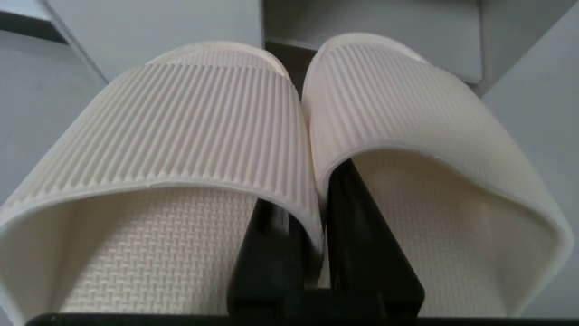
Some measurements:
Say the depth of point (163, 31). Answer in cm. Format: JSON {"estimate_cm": 36.3}
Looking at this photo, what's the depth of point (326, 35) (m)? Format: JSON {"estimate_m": 0.434}
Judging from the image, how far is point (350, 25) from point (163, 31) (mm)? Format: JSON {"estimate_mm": 263}
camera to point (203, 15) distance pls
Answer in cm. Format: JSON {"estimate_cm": 32.9}
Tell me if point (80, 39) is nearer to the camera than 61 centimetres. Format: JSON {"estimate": true}
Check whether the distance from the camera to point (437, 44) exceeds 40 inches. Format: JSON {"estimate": false}
